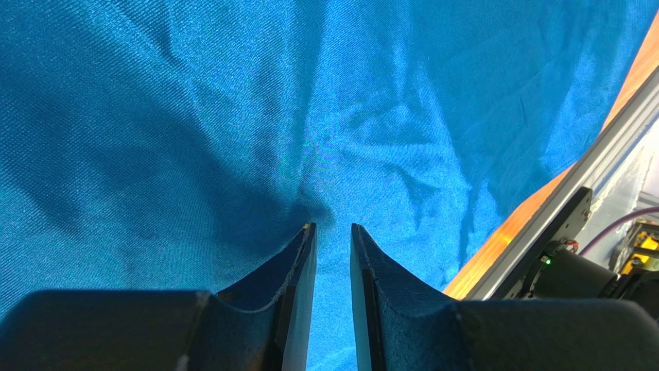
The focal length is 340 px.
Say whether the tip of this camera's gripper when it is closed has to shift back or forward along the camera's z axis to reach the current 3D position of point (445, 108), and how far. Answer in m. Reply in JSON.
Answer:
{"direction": "forward", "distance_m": 0.019}

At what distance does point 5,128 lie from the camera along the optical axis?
0.264ft

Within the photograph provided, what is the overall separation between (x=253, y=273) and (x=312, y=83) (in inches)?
2.79

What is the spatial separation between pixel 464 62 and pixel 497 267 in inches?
8.69

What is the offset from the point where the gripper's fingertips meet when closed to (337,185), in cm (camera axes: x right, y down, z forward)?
(0.2, -2.1, -0.1)

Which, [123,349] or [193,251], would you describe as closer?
[123,349]

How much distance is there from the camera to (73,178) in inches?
3.63

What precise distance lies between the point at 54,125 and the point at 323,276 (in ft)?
0.398

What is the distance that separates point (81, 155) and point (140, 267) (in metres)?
0.042

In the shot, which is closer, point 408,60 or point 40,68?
point 40,68

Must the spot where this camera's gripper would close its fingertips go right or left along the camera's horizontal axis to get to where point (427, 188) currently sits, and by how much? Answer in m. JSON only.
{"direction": "right", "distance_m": 0.052}

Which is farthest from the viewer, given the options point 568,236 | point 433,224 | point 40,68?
point 568,236

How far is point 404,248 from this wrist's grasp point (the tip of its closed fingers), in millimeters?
65

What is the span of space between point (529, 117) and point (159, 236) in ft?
0.754

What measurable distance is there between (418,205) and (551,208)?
0.230 m

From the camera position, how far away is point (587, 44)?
0.234 m

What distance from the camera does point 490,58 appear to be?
17.8 centimetres

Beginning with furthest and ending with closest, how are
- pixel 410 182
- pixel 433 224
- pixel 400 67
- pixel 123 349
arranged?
pixel 433 224 → pixel 410 182 → pixel 400 67 → pixel 123 349

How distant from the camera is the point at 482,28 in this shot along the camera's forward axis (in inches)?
6.47

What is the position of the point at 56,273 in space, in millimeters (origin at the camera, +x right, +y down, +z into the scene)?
(-83, 25, 99)

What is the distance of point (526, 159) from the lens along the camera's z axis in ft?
0.801

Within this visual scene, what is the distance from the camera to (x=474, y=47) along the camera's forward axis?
166 mm

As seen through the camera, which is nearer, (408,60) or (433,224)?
(408,60)

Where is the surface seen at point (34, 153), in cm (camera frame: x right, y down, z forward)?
(-7.7, -0.9, 8.5)

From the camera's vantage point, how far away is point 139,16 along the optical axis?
0.283 feet

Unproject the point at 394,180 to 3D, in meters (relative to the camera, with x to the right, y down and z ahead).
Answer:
(0.030, -0.004, 0.166)

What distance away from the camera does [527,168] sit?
25.1 centimetres
